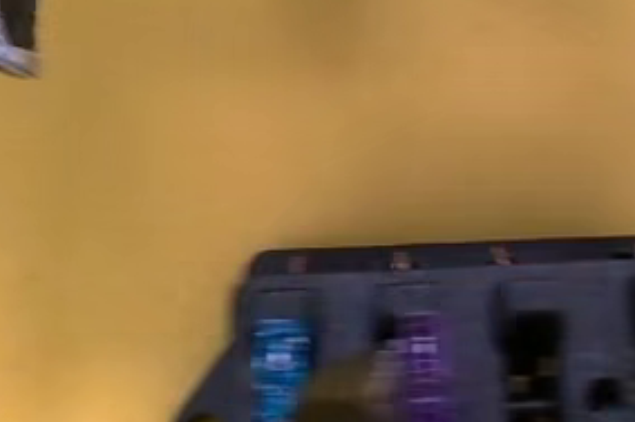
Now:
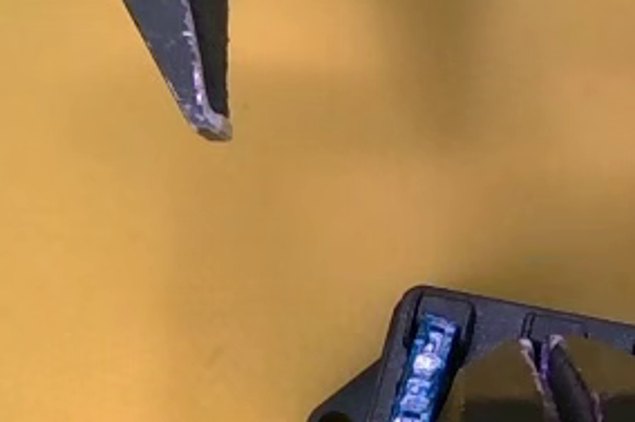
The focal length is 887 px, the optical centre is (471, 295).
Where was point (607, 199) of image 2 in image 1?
[491, 156]
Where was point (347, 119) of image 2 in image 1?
[214, 29]
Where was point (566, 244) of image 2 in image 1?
[443, 201]
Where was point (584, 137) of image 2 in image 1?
[476, 82]
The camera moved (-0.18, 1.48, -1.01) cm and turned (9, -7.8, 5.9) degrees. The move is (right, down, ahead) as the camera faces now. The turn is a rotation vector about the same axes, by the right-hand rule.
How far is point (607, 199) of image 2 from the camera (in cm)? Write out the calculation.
Match in image 1: (491, 156)
Lens distortion: small
Corrected for the turn = (491, 156) rotated by (-9, 7.8, -5.9) degrees = (605, 288)
Shift in y = 288 - 199 = 89 px
Pixels from centre = 288 - 295 = -7 px
Depth = (focal length * move down - pixels from centre * move ahead) / shift = (887 * 1.48 - (-7) * (-1.01)) / 89 = (1312.76 - 7.07) / 89 = 1305.69 / 89 = 14.7 cm
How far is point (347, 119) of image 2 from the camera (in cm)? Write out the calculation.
Match in image 1: (214, 29)
Lens distortion: small
Corrected for the turn = (214, 29) rotated by (-9, 7.8, -5.9) degrees = (329, 201)
Shift in y = 201 - 119 = 82 px
Pixels from centre = 201 - 295 = -94 px
Depth = (focal length * move down - pixels from centre * move ahead) / shift = (887 * 1.48 - (-94) * (-1.01)) / 82 = (1312.76 - 94.94) / 82 = 1217.82 / 82 = 14.9 cm
